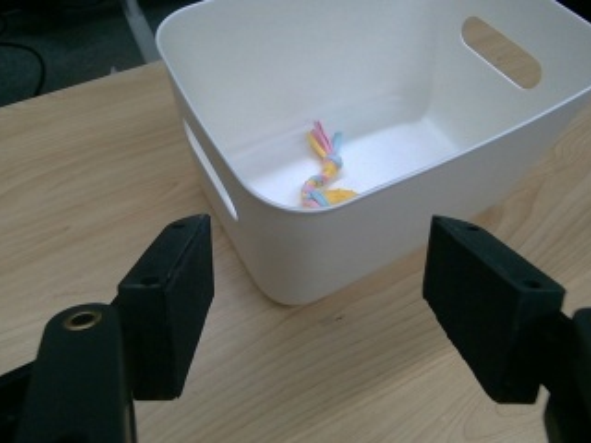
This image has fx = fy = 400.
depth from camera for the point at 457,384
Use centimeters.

From the lens, the point at 457,384 is about 28.8 cm away.

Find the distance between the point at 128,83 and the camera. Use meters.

From where the picture was taken, the point at 128,83 is about 0.426 m away.

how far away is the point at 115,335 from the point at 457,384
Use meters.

The Euclidean distance from the point at 457,384 to the point at 115,335 measures 0.284 m.

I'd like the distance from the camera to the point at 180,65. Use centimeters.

Measured from the camera, the point at 180,65 is 27.2 cm away.

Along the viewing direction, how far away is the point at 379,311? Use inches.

Looking through the camera, the point at 379,311 is about 12.3 in away.

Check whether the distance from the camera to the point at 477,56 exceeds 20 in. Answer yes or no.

no

